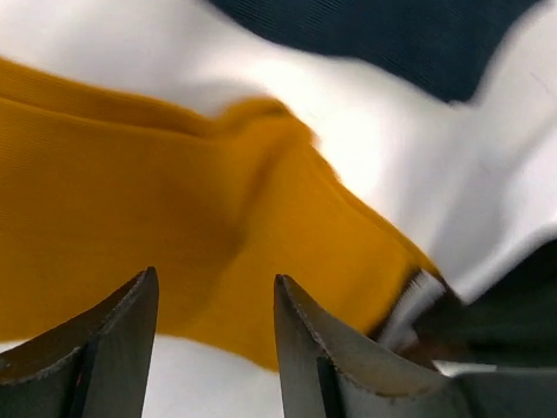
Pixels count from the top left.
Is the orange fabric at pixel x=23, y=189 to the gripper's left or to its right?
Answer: Left.
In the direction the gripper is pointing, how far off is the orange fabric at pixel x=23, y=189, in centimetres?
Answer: 1.9 cm.
